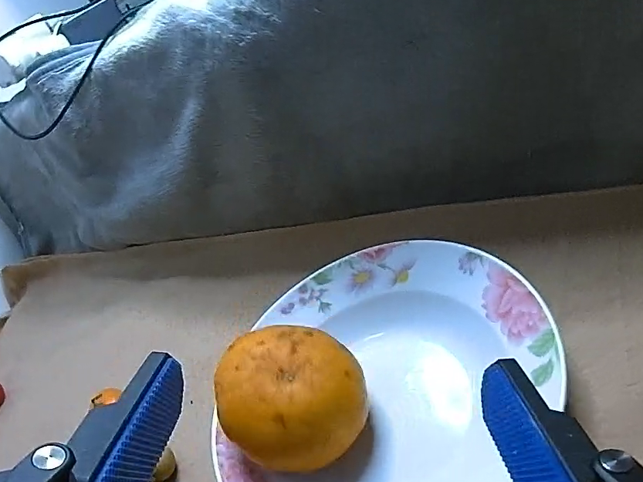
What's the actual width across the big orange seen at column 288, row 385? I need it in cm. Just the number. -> 7.0
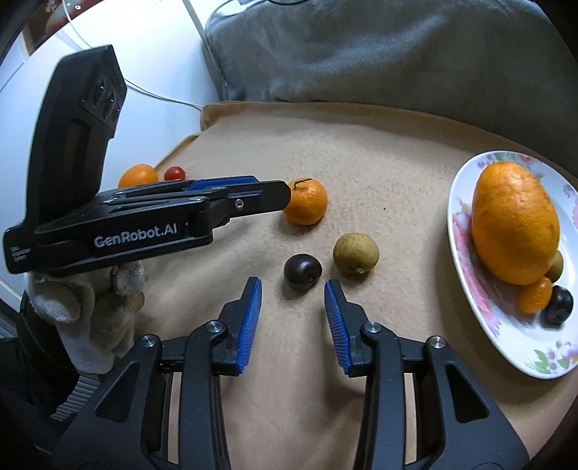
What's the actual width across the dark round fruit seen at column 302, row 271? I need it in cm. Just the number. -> 2.3
